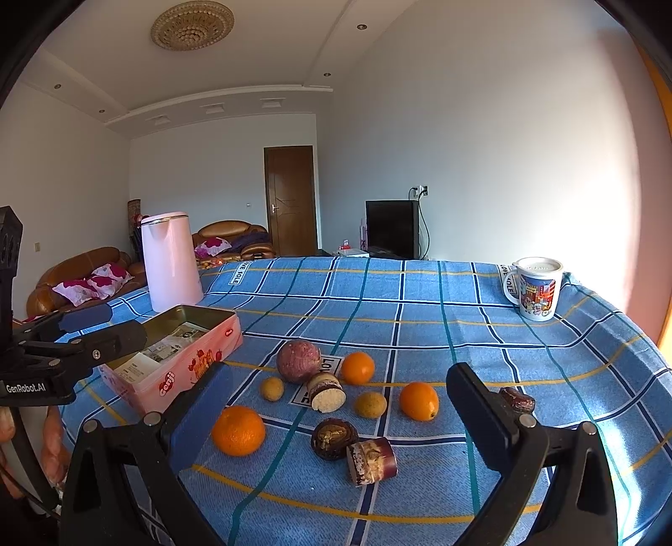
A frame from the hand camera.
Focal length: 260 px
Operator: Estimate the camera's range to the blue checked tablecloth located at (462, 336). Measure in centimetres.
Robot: around 33.5 cm
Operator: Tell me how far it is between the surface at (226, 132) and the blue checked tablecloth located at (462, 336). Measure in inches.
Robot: around 187.4 in
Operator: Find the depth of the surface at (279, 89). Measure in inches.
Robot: around 112.0 in
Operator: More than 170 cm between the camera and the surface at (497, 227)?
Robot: nope
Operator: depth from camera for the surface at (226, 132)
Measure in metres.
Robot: around 3.561 m
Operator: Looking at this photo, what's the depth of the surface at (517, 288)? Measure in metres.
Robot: around 0.442 m
